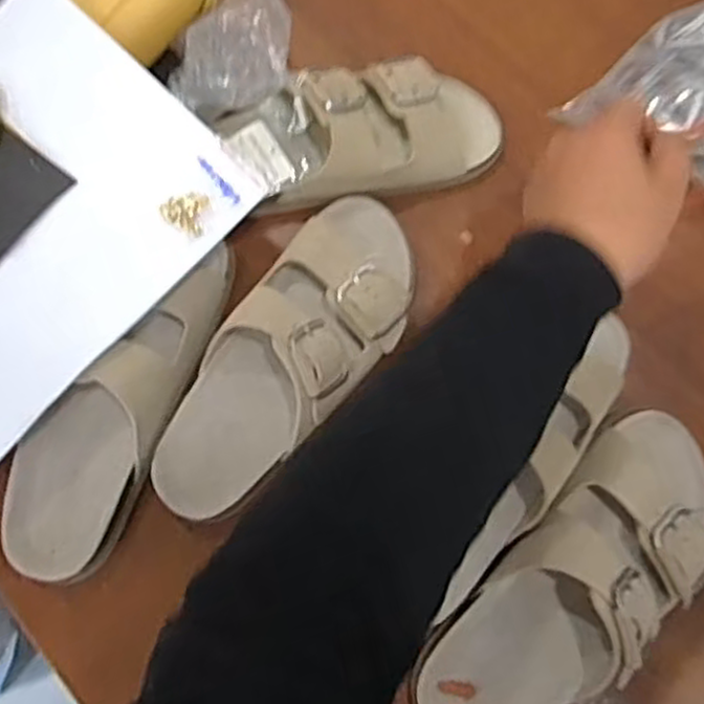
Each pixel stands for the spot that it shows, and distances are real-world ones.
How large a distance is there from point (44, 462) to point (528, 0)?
0.51 meters

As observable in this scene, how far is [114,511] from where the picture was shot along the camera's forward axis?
52.8 centimetres

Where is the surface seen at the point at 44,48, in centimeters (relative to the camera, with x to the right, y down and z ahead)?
(-20.1, -19.9, 48.0)

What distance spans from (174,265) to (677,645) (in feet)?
1.34

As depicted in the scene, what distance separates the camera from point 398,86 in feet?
1.80

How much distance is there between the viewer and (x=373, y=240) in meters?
0.55

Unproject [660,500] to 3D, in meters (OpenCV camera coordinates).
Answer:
(0.194, 0.087, 0.511)

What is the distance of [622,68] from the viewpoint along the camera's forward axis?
587 mm

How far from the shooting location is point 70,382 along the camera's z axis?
0.49 meters

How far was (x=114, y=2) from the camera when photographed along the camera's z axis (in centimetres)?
47.6

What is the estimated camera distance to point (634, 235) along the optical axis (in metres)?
0.39

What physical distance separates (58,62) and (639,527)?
1.542 feet

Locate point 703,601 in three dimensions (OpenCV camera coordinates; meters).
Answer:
(0.233, 0.157, 0.551)

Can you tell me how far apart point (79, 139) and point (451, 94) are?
10.78 inches

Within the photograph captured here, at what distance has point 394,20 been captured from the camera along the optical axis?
1.987 feet

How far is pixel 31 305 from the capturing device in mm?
496
